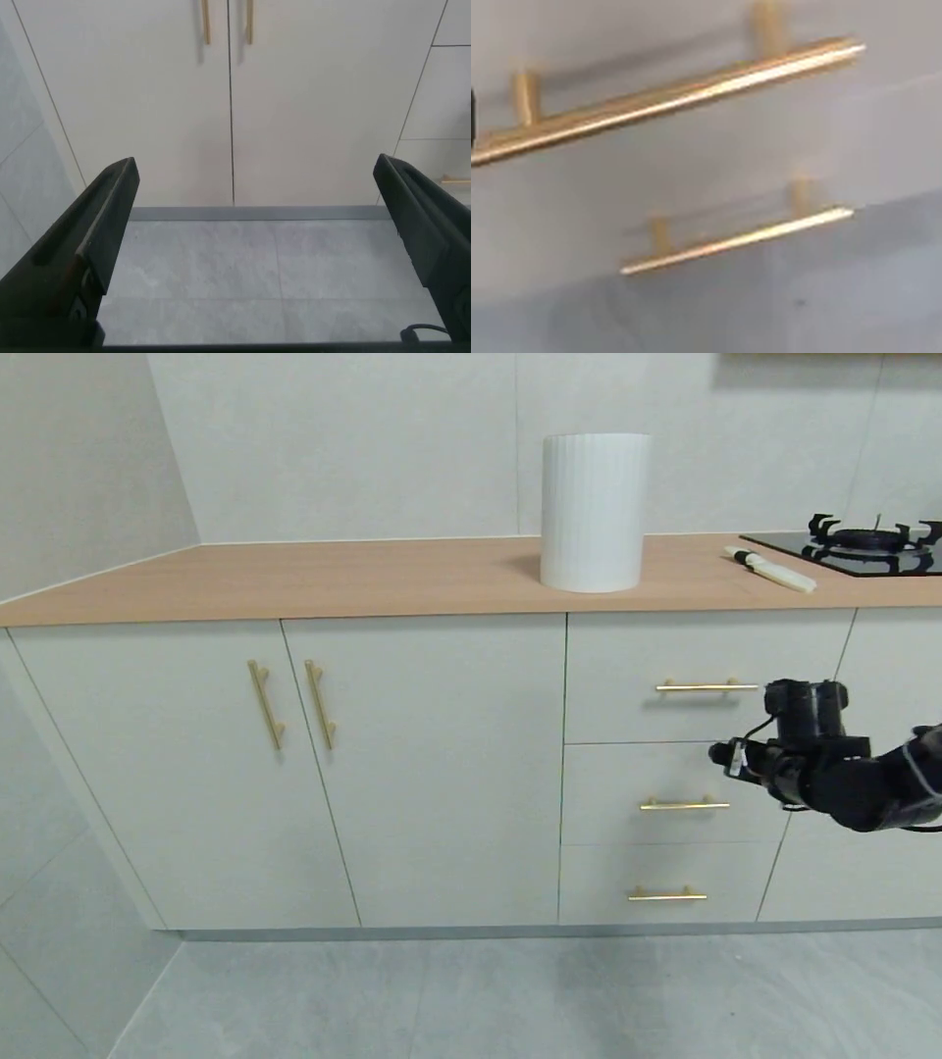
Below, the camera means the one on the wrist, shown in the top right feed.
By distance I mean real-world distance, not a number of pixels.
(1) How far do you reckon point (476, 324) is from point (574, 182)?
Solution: Around 38.3 cm.
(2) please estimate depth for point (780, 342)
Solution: Close to 69.7 cm.
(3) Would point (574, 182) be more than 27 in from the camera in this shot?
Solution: no
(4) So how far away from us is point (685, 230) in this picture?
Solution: The depth is 56.4 cm.
